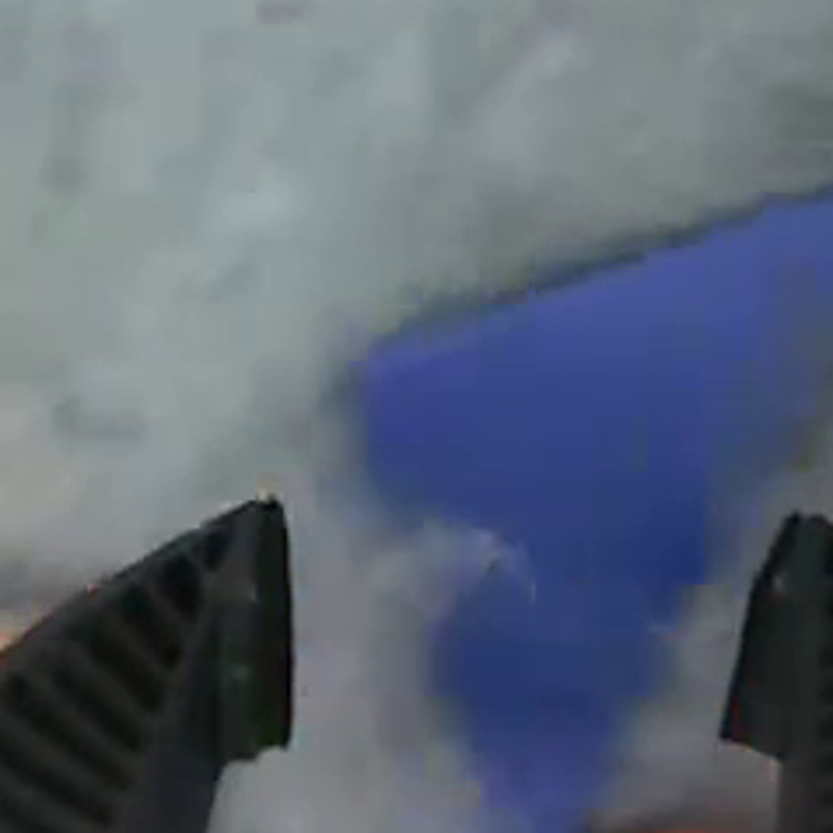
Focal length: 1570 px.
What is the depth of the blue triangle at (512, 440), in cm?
13.8
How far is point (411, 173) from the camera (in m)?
0.141
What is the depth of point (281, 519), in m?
0.133
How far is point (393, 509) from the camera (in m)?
0.134
